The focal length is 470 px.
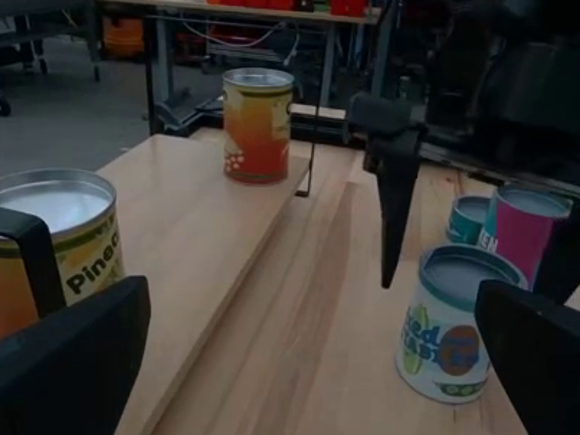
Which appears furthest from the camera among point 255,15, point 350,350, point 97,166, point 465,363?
point 255,15

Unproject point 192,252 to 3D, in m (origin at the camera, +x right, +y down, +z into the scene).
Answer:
(-0.075, 0.027, 0.356)

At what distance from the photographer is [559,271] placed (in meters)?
0.243

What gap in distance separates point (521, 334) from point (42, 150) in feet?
9.541

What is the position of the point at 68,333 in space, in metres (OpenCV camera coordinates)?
(-0.035, 0.018, 0.073)

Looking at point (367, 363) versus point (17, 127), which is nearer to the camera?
point (367, 363)

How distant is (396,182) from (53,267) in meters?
0.170

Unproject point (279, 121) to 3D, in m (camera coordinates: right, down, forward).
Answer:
(-0.010, -0.089, 0.437)

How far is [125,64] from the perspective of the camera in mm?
4418

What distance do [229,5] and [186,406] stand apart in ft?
9.951

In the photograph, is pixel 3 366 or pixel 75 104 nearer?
pixel 3 366

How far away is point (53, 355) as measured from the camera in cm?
6.7

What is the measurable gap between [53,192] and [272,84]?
0.244 m

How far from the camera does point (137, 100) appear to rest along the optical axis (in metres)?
3.475

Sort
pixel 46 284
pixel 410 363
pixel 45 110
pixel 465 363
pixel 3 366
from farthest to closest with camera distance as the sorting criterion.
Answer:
1. pixel 45 110
2. pixel 410 363
3. pixel 465 363
4. pixel 46 284
5. pixel 3 366

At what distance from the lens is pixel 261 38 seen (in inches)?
128.92

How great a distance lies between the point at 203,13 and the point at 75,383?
330.8 cm

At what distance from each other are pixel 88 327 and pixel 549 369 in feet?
0.268

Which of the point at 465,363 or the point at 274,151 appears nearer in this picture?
the point at 465,363

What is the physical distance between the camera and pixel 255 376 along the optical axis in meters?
0.311

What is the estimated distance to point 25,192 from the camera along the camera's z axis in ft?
0.737

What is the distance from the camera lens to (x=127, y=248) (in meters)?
0.355

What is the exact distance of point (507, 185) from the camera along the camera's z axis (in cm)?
39.7
